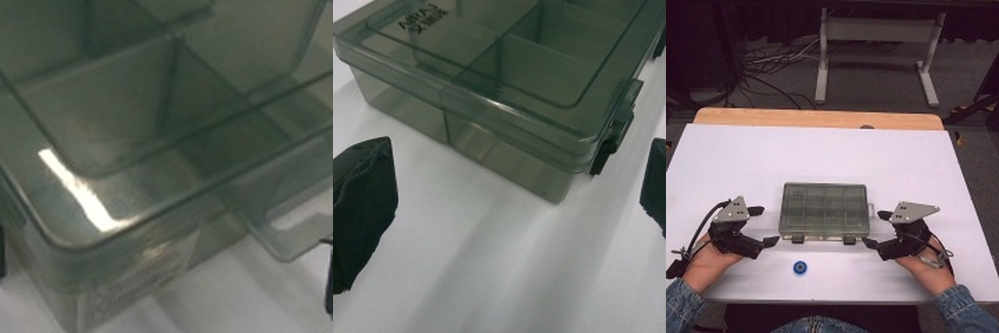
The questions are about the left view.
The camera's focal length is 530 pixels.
How far into the scene is the point at <85, 90>, counting from the camera?
Answer:
130 mm
Report the point-to-point distance between the point at <85, 90> and the point at <230, 281>.
Answer:
67 mm
depth of the point at <273, 104>
Answer:
129 mm
Depth-wise, the point at <230, 281> or the point at <61, 138>: which comes first?
Answer:
The point at <61, 138>
